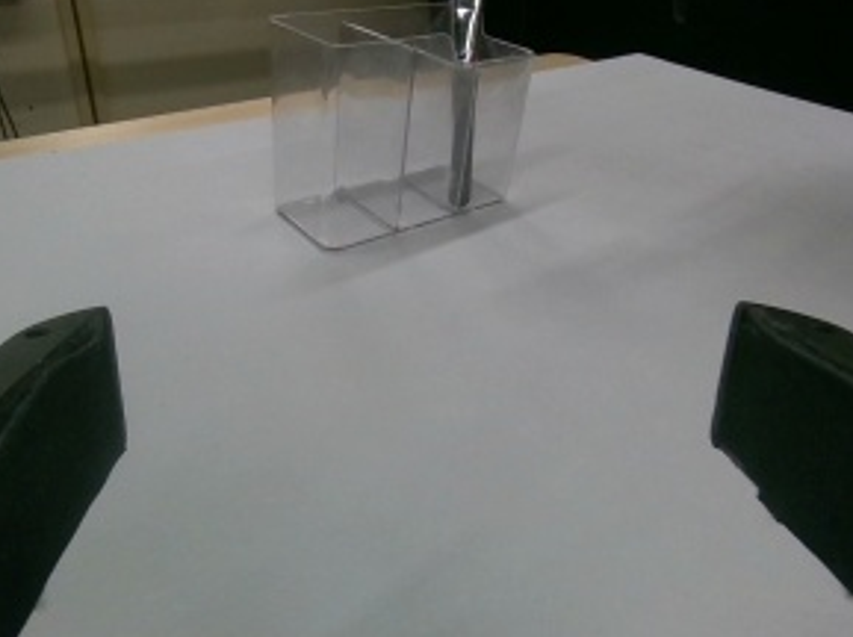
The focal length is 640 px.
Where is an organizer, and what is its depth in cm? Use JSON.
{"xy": [399, 119], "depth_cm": 29.8}
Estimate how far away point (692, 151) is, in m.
0.45
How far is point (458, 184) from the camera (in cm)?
34.3
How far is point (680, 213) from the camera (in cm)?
37.5
